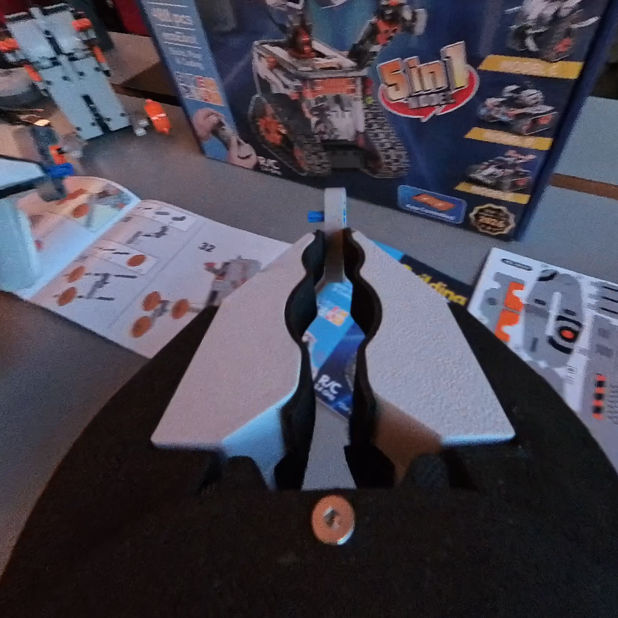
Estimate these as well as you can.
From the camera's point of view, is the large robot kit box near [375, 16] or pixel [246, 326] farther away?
large robot kit box near [375, 16]
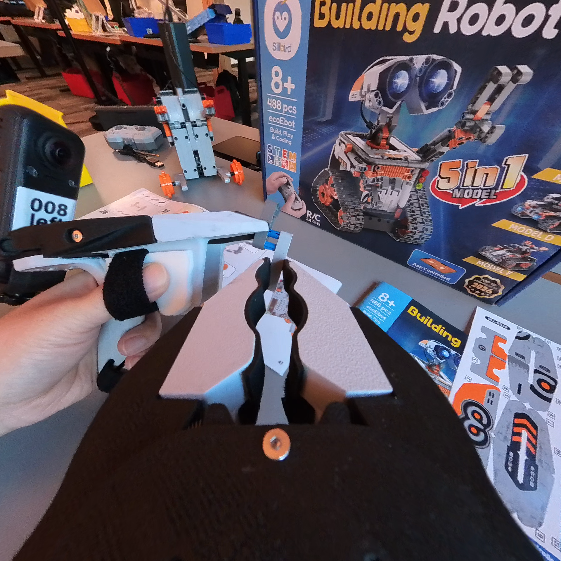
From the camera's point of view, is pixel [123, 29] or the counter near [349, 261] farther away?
pixel [123, 29]
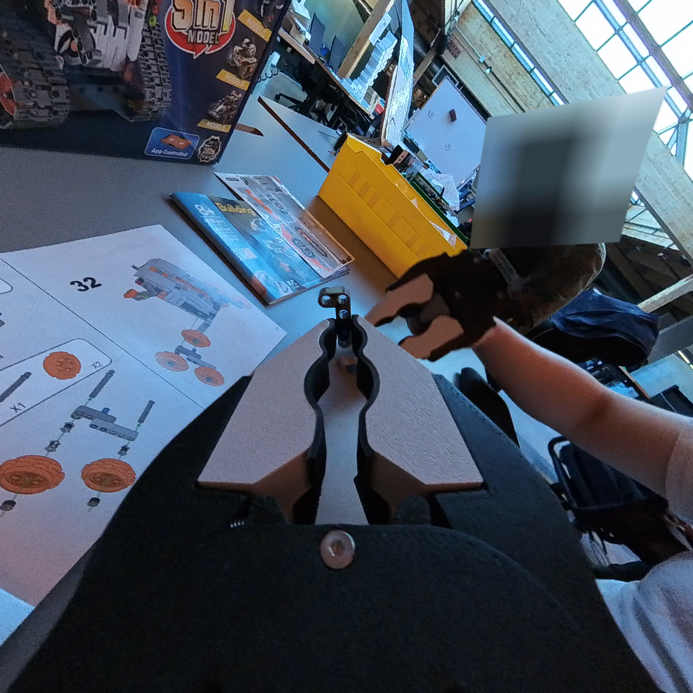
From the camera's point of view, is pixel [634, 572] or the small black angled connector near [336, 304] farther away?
pixel [634, 572]
